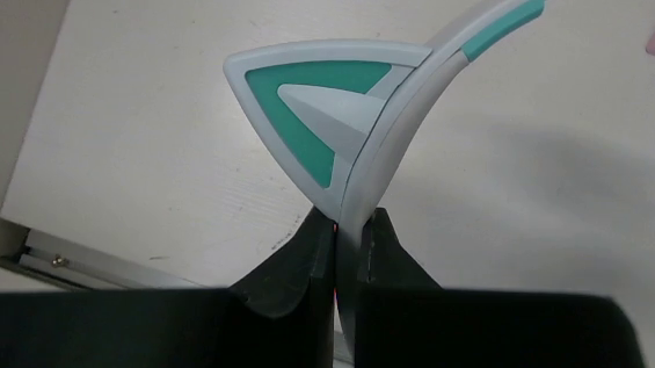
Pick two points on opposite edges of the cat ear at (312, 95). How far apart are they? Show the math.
True span ≈ 3.9 cm
Edges: (236, 54), (371, 128)
Span in the image = sqrt((371 - 236)^2 + (128 - 54)^2) = 154 px
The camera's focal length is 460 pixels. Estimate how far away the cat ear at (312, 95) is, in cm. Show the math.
Depth = focal length * true span / span in the image = 460 * 3.9 / 154 = 11.6 cm
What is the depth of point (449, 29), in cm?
11.2
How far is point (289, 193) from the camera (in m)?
0.418
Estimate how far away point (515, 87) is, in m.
0.416
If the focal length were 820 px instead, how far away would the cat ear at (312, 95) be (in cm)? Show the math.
Depth = focal length * true span / span in the image = 820 * 3.9 / 154 = 20.8 cm
